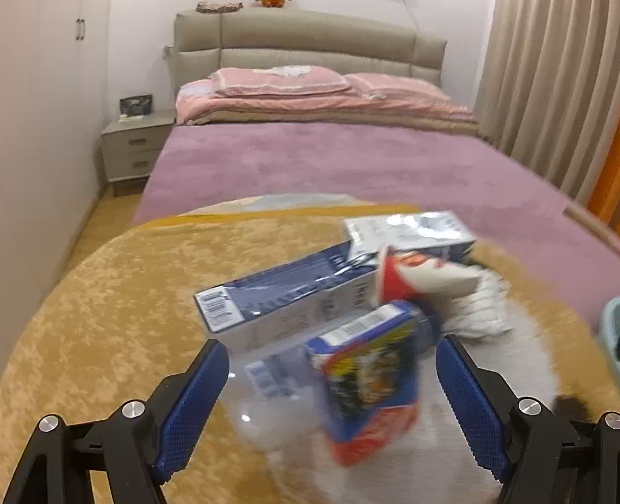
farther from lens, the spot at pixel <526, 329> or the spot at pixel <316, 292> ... The spot at pixel <526, 329>
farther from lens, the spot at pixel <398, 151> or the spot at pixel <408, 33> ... The spot at pixel <408, 33>
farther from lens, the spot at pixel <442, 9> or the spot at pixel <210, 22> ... The spot at pixel <442, 9>
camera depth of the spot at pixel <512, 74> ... 1.86 metres
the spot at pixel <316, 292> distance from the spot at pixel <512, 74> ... 2.64 metres
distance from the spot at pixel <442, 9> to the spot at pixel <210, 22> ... 1.76 metres
